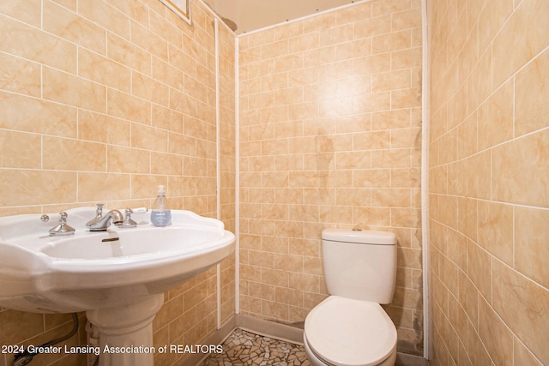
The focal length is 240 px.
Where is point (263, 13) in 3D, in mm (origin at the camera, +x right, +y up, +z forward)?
(-74, 1174, 1630)

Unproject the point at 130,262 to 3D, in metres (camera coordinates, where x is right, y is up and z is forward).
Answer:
(-0.30, -0.16, 0.48)

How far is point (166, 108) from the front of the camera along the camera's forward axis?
4.16 feet

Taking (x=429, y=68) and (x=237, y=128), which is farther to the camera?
(x=237, y=128)

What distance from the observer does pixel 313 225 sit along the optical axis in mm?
1636

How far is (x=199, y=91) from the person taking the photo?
4.93 feet

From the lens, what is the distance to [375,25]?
1496 millimetres

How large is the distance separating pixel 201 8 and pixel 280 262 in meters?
1.79

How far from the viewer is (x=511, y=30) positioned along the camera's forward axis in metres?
0.51

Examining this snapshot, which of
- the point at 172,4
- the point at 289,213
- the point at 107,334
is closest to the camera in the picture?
the point at 107,334

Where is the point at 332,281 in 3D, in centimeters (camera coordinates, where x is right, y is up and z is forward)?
(34, -59, 140)

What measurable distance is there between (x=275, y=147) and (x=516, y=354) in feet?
4.89

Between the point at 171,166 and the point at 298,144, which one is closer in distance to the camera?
the point at 171,166

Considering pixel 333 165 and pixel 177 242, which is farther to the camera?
pixel 333 165

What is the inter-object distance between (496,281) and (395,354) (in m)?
0.57

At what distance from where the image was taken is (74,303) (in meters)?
0.51

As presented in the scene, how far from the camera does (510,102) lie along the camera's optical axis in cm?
52

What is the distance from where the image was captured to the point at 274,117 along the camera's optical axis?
5.75 ft

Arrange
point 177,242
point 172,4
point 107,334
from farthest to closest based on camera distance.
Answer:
1. point 172,4
2. point 177,242
3. point 107,334

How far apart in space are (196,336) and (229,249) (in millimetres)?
1079

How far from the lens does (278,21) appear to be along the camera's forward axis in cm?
171

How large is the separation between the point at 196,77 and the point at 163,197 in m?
0.83

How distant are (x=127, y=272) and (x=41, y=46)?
863mm
